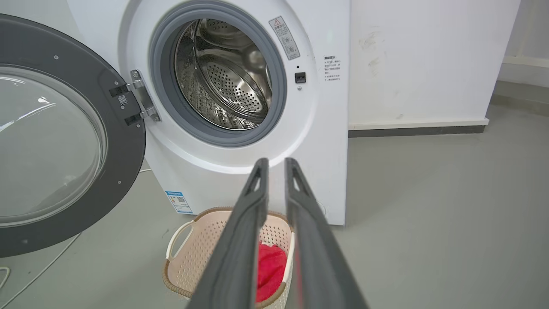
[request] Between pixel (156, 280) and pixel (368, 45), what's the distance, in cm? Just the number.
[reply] 115.6
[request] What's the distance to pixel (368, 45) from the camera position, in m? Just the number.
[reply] 0.881
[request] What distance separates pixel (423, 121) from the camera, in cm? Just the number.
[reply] 100.2
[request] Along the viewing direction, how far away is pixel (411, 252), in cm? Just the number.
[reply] 58.7
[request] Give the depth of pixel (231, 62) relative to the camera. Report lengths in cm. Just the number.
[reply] 84.5
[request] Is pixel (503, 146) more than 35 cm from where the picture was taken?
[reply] yes
